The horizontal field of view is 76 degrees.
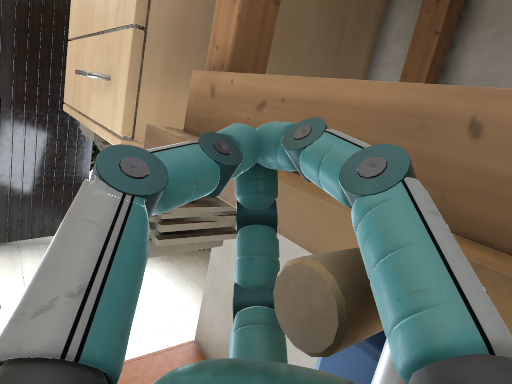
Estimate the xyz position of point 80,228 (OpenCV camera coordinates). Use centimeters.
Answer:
(-3.5, 0.7, 6.6)

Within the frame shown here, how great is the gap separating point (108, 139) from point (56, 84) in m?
2.100

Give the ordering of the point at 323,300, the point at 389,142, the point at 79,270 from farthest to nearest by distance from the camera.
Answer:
the point at 389,142 → the point at 323,300 → the point at 79,270

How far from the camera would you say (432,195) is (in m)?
0.191

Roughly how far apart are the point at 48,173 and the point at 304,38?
233.9cm

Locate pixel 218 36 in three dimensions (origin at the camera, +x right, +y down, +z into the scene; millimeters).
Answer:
(-47, -197, 413)

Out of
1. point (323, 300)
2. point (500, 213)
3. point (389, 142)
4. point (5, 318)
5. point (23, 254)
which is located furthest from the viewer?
point (23, 254)

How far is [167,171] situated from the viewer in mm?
89

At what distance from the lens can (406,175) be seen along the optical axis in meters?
0.078

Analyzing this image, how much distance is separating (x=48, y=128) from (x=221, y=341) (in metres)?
1.927

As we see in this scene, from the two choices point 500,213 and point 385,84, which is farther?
point 385,84

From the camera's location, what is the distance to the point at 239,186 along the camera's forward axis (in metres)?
0.136

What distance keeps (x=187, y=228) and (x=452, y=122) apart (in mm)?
861

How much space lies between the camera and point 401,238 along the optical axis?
6.6 cm

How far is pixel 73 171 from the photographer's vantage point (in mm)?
2507

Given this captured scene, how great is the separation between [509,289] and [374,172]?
0.331 feet

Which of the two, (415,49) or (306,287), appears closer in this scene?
(306,287)

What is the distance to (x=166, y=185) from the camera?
8.6 centimetres

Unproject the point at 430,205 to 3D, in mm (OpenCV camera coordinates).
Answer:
(38, 3, 71)

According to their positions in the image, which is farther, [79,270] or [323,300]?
[323,300]

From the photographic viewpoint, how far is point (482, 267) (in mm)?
141

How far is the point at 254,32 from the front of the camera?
1.317ft

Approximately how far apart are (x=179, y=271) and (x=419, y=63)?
109.84 inches
